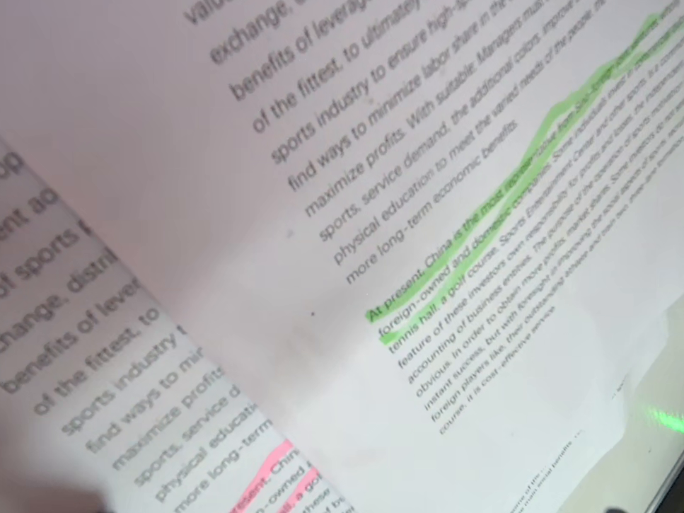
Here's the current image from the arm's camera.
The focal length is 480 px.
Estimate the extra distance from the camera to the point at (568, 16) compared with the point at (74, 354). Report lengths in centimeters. The gap is 4.7 centimetres.
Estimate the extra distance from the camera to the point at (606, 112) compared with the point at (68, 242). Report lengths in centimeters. The gap is 7.4 centimetres.
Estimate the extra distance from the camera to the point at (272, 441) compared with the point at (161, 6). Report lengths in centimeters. The gap is 3.6 centimetres.
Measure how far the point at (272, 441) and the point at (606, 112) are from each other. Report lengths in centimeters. About 13.8 centimetres, straight-line.
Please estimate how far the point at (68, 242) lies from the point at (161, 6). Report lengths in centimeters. They're about 3.9 centimetres apart.
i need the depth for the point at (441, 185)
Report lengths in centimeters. Its depth is about 12.1 centimetres.
